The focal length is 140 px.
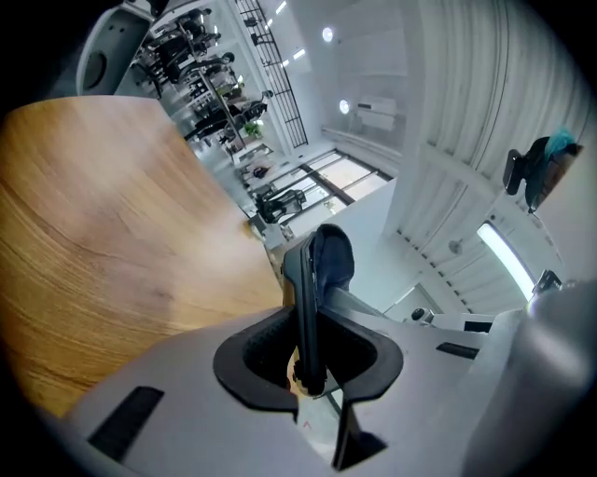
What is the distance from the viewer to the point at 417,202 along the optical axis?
185.4cm

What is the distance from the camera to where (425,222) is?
6.235 ft

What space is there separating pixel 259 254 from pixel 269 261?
0.408 feet

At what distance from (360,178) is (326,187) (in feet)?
3.839

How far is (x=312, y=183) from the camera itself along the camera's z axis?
475.3cm

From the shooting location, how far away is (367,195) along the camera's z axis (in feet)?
11.573

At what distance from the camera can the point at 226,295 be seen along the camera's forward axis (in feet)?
0.998

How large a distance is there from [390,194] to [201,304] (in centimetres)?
421.0

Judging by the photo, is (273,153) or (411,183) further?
(273,153)

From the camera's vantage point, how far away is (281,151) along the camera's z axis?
230.48 inches

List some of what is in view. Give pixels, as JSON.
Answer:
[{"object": "table", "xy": [93, 233]}, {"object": "calculator", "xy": [302, 307]}]

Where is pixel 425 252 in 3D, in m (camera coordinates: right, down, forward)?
(2.326, 0.297, 2.185)

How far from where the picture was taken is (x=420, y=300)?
214.9 cm

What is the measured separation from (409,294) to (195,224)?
3.264 m

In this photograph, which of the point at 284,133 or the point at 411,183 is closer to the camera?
the point at 411,183

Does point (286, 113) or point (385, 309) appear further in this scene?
point (286, 113)

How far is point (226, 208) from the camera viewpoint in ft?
2.122

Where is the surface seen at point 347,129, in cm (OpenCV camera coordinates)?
(183.5, -442.9, 487.6)
